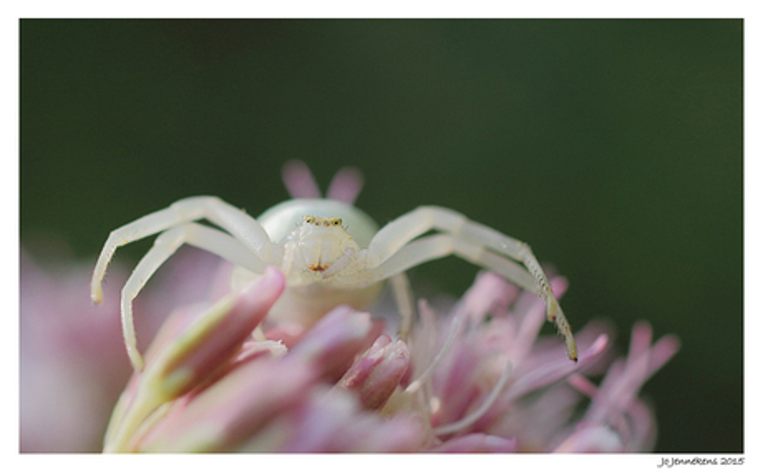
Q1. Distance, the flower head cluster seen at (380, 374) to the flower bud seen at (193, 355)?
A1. 8 millimeters

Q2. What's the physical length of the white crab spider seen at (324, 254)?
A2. 21 millimeters

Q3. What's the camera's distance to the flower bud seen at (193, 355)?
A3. 36 millimeters

